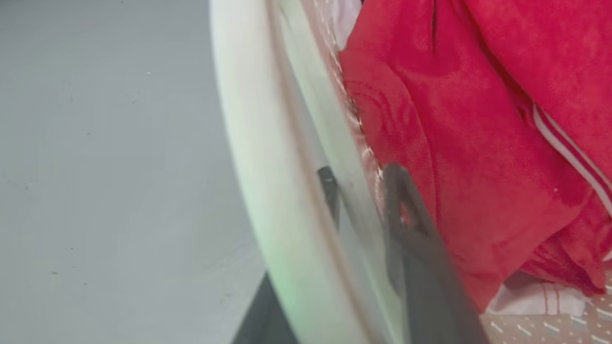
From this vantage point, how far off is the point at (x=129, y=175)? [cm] 26.3
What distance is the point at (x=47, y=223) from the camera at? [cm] 27.2
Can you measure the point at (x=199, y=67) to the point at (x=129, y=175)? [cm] 7.8
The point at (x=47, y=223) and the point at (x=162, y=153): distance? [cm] 8.4
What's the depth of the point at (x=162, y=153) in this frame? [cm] 25.9
